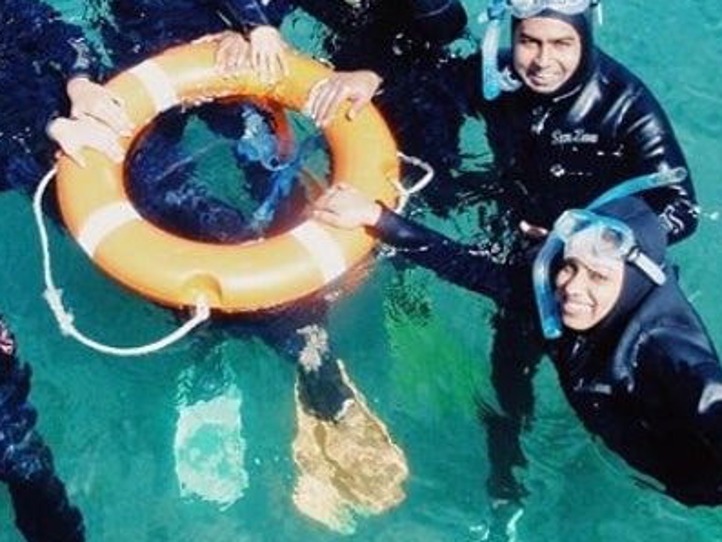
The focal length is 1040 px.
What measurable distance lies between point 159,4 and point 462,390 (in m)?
2.18

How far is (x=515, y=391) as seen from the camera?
3980 mm

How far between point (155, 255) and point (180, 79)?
0.96m

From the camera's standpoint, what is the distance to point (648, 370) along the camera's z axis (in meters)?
2.97

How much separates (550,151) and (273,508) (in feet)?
5.51

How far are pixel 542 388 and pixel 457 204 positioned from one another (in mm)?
829

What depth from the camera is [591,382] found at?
308 cm

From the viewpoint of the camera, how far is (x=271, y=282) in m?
3.56

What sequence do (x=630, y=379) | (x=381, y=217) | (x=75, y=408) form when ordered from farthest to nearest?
(x=75, y=408), (x=381, y=217), (x=630, y=379)

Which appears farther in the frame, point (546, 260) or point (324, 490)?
point (324, 490)

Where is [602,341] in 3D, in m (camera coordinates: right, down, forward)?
(0.69, 0.20, 3.06)

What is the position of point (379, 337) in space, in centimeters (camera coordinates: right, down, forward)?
(7, 27, 431)

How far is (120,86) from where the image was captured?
4154 millimetres

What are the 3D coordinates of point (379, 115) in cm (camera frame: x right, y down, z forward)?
(7, -62, 415)

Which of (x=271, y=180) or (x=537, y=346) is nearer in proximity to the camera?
(x=537, y=346)

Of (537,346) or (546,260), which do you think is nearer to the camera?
(546,260)

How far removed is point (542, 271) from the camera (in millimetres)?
3082

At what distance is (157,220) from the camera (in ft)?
14.2

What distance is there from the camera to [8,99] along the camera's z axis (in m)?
4.29

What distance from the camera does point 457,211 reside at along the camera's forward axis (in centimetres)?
443

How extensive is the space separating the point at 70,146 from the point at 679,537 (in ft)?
8.67

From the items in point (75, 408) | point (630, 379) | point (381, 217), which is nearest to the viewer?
point (630, 379)

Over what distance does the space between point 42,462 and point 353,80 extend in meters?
1.82
